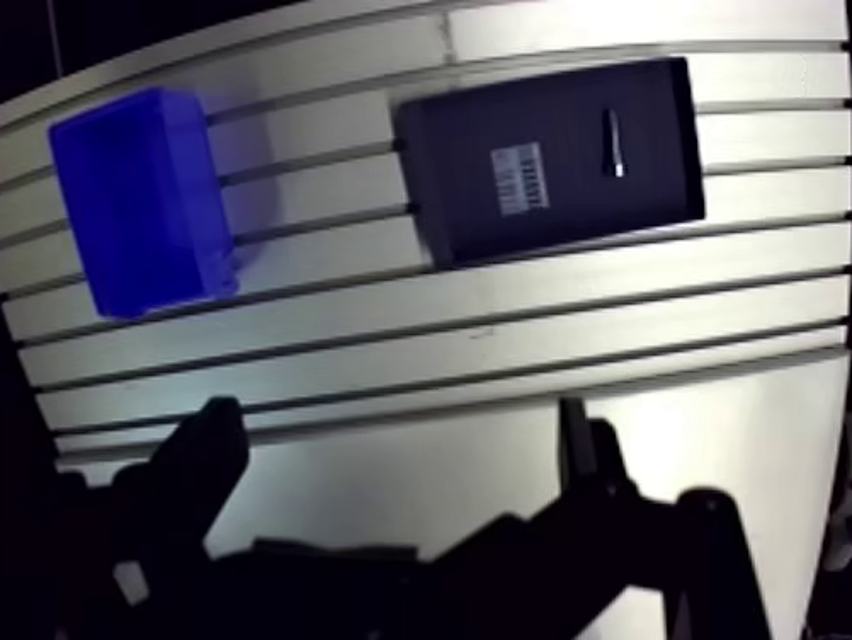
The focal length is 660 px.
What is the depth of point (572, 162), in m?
0.476
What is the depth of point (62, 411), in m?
0.531
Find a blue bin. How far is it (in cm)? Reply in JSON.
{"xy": [130, 147], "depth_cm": 44.3}
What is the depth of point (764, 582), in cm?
66.4
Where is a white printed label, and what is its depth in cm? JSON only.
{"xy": [517, 165], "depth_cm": 47.4}
